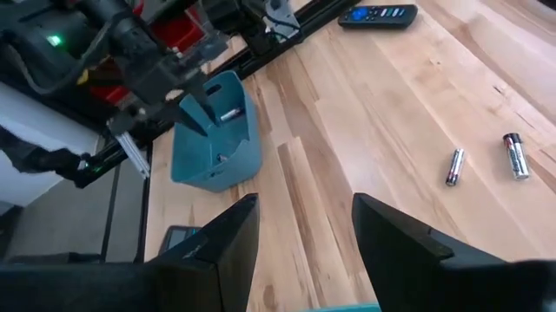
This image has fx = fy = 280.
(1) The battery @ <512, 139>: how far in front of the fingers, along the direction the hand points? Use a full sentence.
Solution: For the fingertips to be even with the battery @ <512, 139>, the arm must advance 19.4 cm.
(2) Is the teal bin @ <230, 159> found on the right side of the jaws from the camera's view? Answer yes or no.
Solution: no
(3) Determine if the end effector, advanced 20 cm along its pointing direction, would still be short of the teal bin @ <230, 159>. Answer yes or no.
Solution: yes
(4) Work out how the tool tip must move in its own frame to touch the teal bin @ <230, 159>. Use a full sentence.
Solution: The fingertips will meet the teal bin @ <230, 159> after a gripper-frame move of 9.0 cm to the left, 9.9 cm down and 30.4 cm forward.
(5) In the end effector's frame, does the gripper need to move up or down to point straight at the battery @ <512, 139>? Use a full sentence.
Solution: In the end effector's frame, the vertical direction toward the battery @ <512, 139> is down.
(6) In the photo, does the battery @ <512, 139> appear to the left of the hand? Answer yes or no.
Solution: no
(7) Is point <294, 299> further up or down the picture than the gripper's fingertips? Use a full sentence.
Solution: In the picture, point <294, 299> appears further down.
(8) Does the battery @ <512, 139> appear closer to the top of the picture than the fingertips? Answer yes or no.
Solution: Yes.
